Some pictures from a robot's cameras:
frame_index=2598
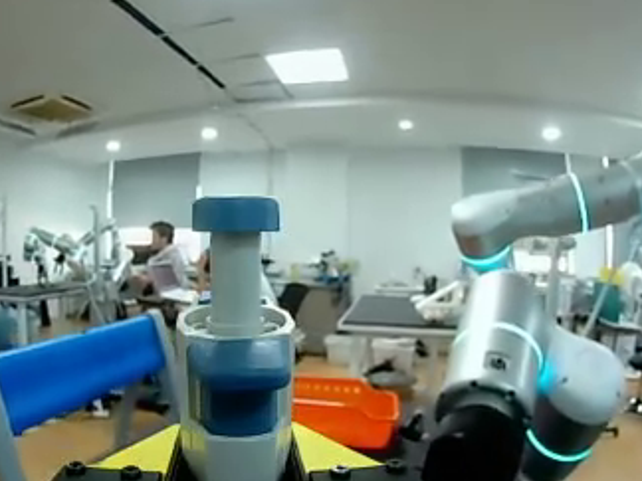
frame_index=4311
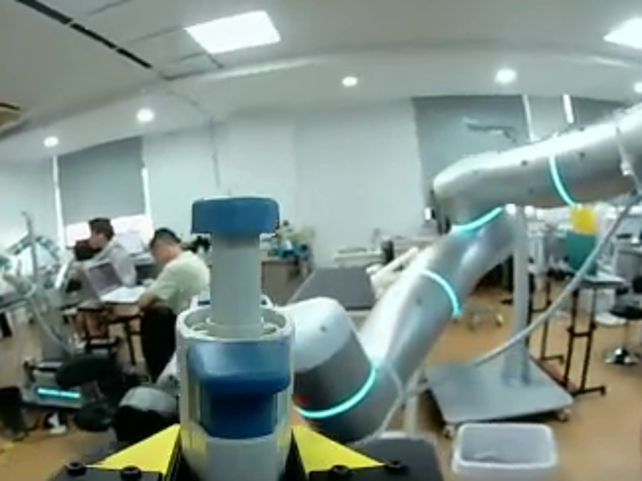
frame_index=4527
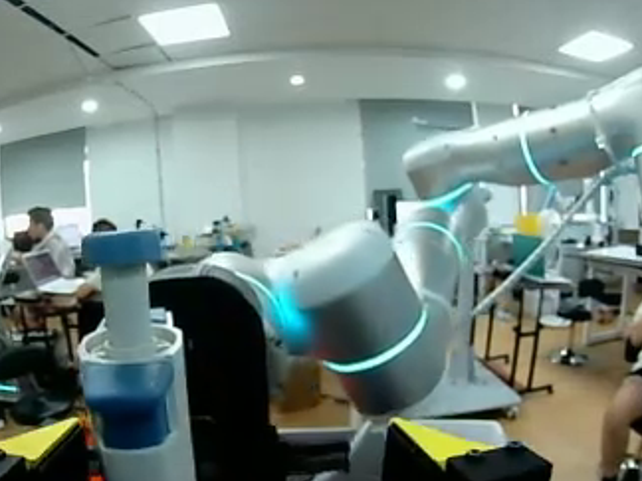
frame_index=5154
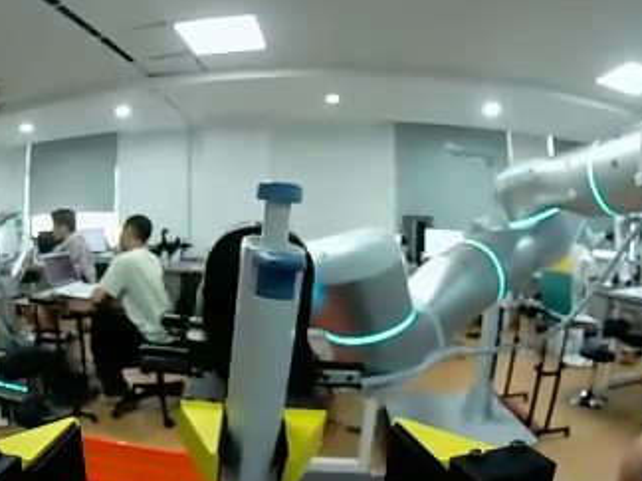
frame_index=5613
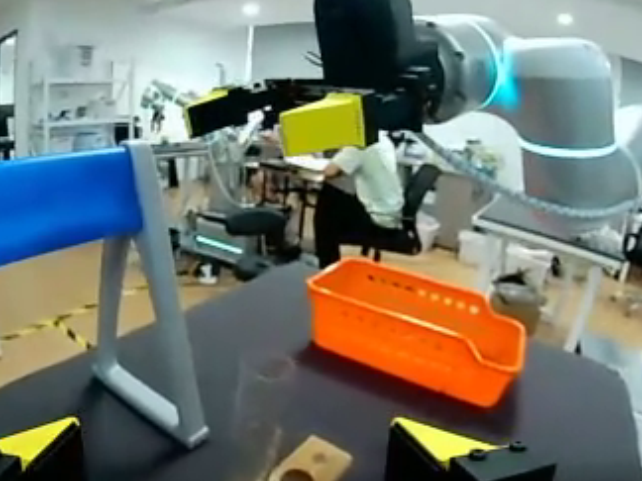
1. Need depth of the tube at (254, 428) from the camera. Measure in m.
Estimated at 0.15 meters.
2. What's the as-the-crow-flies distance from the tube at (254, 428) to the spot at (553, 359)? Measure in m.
It's about 0.62 meters.
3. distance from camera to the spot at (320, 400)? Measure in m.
It's roughly 0.45 meters from the lens.
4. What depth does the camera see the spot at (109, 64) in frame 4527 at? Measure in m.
Maybe 3.33 meters.
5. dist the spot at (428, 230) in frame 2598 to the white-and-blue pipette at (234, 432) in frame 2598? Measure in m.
It's about 5.65 meters.
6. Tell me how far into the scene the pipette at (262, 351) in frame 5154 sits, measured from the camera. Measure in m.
Somewhere near 0.15 meters.
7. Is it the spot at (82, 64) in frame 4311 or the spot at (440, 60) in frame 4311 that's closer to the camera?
The spot at (82, 64) in frame 4311, by the look of it.
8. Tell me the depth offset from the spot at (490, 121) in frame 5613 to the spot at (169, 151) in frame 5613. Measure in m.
-1.54 meters, approximately.
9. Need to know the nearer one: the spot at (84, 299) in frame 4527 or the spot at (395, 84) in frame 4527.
the spot at (84, 299) in frame 4527
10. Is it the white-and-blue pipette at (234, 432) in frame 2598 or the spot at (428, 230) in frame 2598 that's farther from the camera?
Probably the spot at (428, 230) in frame 2598.
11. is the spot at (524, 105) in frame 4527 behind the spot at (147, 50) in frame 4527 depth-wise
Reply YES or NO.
YES
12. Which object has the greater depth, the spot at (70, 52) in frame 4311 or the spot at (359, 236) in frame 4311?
The spot at (359, 236) in frame 4311, I'd say.
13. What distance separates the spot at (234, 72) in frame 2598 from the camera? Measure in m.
3.43 meters or so.
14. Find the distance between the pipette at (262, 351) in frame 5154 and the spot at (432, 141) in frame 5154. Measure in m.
Best guess: 5.63 meters.
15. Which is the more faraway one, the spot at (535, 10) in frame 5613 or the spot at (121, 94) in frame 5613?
The spot at (121, 94) in frame 5613, it's more distant.
